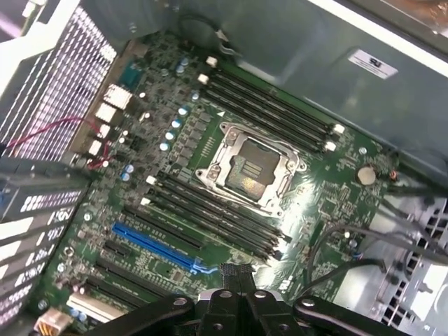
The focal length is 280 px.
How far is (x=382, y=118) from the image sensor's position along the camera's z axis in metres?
0.252

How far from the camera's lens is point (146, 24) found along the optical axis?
0.744 ft

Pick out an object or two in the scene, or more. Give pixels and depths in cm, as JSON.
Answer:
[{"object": "socket", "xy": [249, 169], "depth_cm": 29.1}, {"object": "motherboard", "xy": [335, 203], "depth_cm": 29.7}]

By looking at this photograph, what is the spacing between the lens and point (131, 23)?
218 millimetres

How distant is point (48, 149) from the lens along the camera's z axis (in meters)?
0.221

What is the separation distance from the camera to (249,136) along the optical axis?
28.7 cm

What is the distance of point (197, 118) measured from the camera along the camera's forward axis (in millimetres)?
291

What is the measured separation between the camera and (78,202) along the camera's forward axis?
0.278 meters

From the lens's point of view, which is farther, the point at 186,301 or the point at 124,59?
the point at 124,59

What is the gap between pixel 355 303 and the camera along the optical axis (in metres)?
0.309

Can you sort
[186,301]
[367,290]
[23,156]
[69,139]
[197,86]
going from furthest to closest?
[367,290], [197,86], [69,139], [23,156], [186,301]

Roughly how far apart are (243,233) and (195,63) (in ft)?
0.614

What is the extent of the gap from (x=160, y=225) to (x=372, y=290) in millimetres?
249

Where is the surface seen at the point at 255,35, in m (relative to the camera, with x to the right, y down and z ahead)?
(0.027, -0.113, 0.228)

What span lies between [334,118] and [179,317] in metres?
0.266

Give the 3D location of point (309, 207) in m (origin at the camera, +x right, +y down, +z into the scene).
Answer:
(0.092, 0.038, 0.295)

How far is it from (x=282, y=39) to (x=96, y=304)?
11.80 inches
